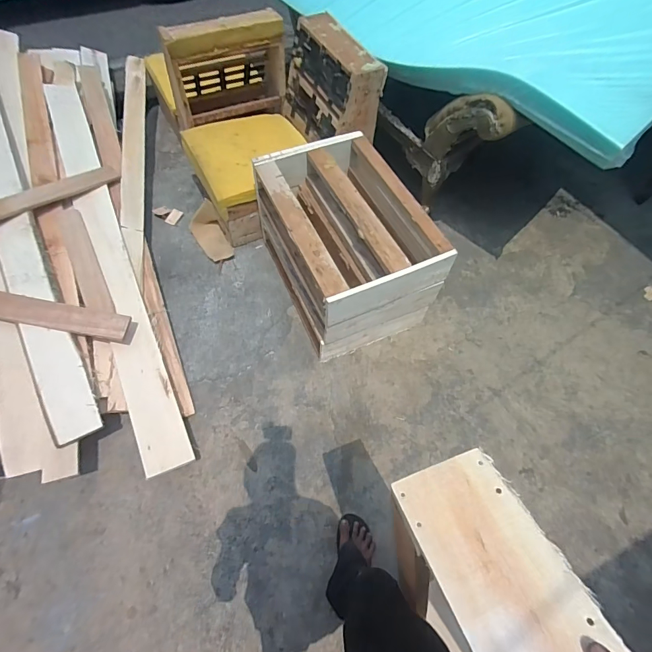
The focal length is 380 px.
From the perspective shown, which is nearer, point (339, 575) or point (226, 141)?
point (339, 575)

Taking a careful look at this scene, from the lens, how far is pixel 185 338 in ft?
4.974

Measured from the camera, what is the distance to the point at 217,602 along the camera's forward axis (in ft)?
3.644

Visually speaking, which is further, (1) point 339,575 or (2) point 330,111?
(2) point 330,111

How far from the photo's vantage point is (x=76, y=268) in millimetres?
1405

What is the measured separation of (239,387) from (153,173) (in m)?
1.217

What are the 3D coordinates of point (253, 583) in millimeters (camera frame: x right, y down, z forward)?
(-215, 767, 1141)

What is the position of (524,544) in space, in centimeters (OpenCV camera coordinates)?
(25.2, 27.8, 48.8)

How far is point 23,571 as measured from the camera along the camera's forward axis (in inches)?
44.01

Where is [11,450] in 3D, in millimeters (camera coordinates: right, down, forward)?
(-939, 372, 1146)

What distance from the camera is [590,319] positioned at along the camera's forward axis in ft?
5.233

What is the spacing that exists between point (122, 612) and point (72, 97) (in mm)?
2076

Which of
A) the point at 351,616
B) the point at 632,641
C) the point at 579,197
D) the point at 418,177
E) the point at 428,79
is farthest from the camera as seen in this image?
the point at 579,197

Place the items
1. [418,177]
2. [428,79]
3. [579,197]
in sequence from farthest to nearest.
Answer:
[579,197] > [418,177] > [428,79]

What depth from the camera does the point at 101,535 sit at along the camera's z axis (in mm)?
1172

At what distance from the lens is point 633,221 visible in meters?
1.871

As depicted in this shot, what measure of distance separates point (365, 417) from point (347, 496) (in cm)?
27.7

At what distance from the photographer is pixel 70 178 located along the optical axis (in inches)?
62.04

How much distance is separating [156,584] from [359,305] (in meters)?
1.030

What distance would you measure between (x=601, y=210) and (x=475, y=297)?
919 millimetres

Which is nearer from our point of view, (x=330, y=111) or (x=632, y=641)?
(x=632, y=641)

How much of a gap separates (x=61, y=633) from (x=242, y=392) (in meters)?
0.820

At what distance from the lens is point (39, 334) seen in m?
1.255
